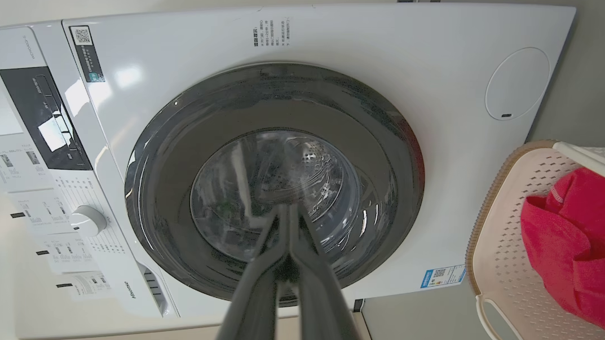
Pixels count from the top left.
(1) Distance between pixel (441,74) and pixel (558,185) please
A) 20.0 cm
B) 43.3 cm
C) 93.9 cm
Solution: A
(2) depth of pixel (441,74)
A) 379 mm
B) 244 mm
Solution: A
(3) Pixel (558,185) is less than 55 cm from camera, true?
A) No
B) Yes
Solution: B
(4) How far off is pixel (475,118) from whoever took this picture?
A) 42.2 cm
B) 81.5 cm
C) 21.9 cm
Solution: A
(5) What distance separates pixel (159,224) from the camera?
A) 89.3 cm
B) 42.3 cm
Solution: B
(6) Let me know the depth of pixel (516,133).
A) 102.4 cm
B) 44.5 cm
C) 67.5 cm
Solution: B
